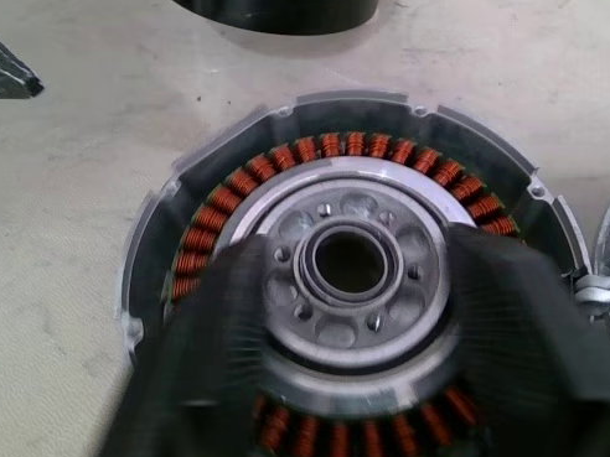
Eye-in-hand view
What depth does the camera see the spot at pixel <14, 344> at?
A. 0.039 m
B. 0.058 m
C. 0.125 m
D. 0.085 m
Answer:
C
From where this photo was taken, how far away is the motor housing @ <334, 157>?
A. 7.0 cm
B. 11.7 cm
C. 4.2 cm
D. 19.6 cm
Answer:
B
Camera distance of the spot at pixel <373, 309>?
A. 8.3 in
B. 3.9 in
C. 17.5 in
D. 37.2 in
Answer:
B
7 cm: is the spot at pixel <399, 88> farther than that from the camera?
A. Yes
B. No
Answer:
A
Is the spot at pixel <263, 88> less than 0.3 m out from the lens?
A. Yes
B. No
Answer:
A
